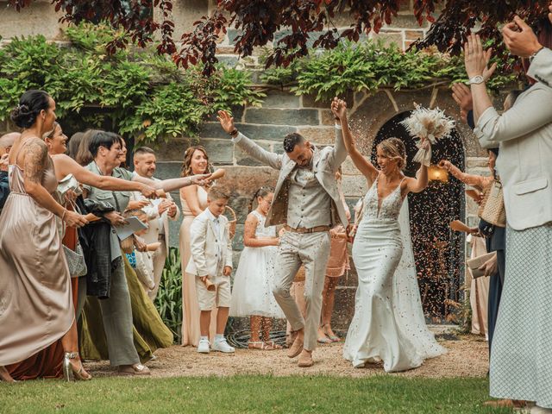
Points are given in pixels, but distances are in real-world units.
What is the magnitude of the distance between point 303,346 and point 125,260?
1919mm

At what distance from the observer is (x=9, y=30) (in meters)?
12.4

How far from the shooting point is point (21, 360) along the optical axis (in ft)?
22.7

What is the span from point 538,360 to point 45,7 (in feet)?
31.3

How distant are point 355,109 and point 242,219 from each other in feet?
7.17

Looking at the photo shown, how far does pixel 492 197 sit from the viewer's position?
6203 mm

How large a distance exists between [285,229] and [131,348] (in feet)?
6.53

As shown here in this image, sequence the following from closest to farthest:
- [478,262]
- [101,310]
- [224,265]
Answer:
1. [478,262]
2. [101,310]
3. [224,265]

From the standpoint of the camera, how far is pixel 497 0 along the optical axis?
6613mm

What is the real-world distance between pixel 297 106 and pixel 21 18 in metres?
4.03

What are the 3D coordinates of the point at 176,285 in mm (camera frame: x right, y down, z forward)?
(-1251, 991, 11203)

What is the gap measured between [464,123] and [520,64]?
4600mm

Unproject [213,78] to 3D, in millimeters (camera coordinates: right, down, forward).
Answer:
(-846, -1746, 12078)

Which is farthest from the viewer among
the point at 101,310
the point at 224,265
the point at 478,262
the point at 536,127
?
the point at 224,265

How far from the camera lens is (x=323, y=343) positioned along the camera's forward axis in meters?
10.8

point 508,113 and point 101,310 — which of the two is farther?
point 101,310

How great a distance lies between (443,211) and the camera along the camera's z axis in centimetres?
1355

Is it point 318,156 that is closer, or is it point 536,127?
point 536,127

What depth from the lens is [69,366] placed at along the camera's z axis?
7.11 metres

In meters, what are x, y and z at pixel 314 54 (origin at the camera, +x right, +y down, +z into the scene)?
(0.52, -2.07, 12.13)

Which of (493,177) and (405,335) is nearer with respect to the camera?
(493,177)

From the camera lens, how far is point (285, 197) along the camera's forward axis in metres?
8.75

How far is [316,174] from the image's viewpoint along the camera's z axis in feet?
28.0
